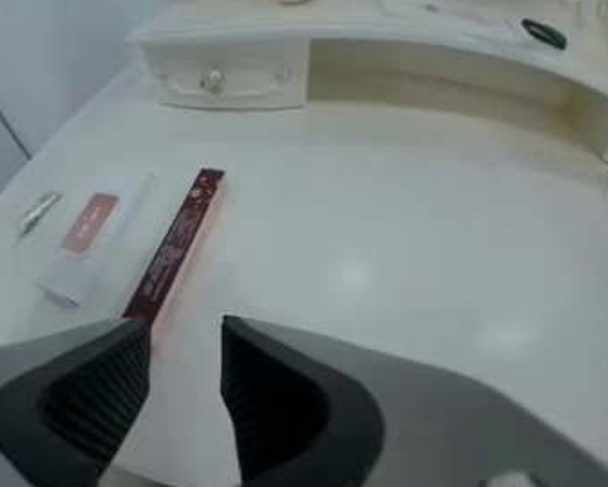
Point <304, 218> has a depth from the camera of 20 cm.
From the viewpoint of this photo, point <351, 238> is 20 cm away.
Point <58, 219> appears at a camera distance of 17 cm.
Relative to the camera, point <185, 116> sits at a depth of 25 cm.
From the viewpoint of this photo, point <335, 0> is 22 cm away.
